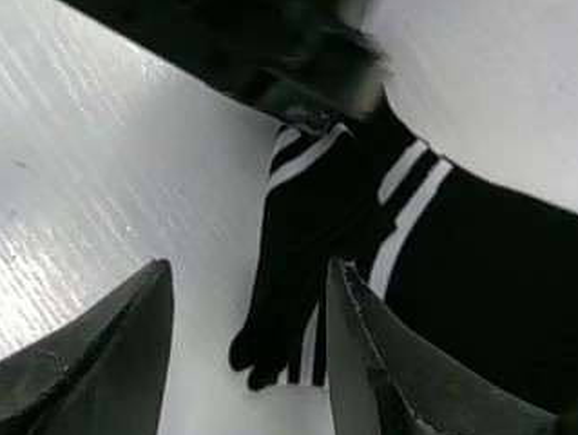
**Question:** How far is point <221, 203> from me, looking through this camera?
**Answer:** Looks like 21.9 centimetres.

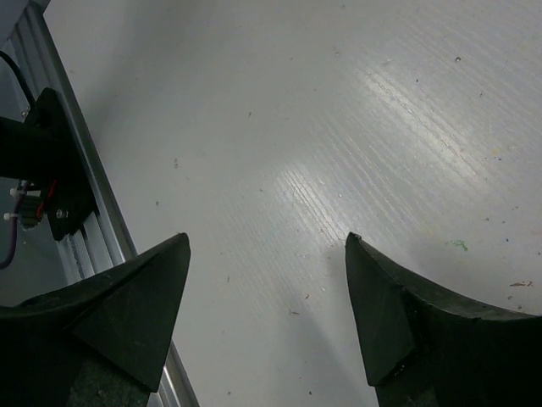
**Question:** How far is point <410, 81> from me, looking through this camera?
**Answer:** Looks like 19.6 centimetres.

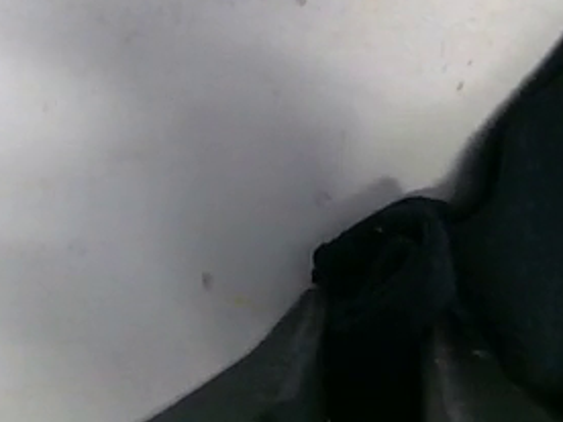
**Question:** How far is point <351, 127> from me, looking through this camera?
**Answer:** Looks like 13.6 centimetres.

